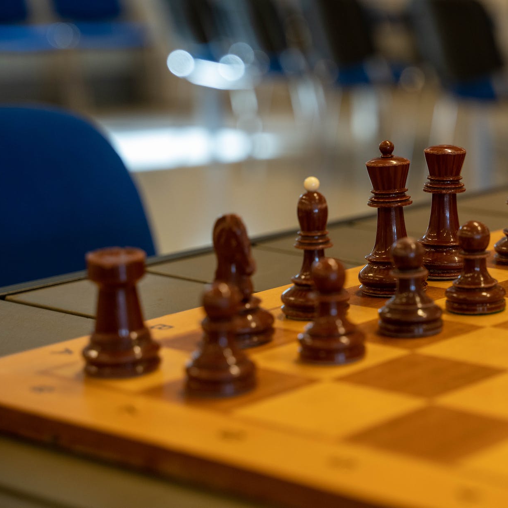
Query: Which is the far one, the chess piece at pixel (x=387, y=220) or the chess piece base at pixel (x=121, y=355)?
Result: chess piece
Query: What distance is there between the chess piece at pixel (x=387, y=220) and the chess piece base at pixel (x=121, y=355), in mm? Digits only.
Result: 210
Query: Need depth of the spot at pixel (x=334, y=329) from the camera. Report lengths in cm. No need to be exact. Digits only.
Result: 66
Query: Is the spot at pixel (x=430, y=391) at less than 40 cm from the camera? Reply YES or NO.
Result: NO
